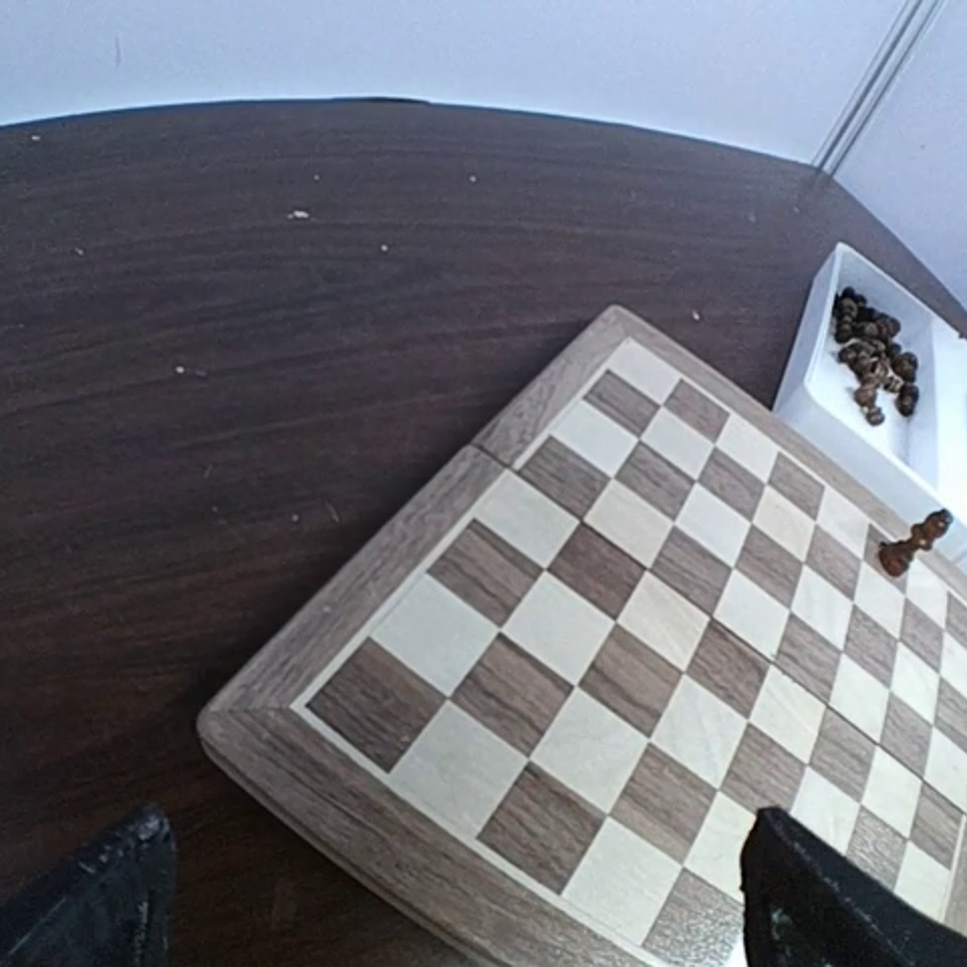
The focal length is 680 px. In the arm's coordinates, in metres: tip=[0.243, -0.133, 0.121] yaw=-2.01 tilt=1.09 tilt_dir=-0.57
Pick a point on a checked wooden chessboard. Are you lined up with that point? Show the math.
Checked wooden chessboard: at (629, 633)
Spot straight below the gripper: (377, 897)
Gap right in the image: about 0.080 m
Gap up in the image: about 0.088 m
Image right, in the arm's axes = (cos(yaw), sin(yaw)) = (cos(-2.01), sin(-2.01)) = (-0.425, -0.905)
Image up, in the arm's axes = (-sin(yaw), cos(yaw)) = (0.905, -0.425)
Move = gap right * image right + gap up * image up = 0.080 * (-0.425, -0.905) + 0.088 * (0.905, -0.425) = (0.046, -0.110) m
Target = tip + move = (0.243, -0.133) + (0.046, -0.110) = (0.289, -0.243) m
Distance to move = sqrt(0.046^2 + (-0.110)^2) = 0.119 m
Lined up (within 0.02 m)? 0.119 >= 0.02, so no
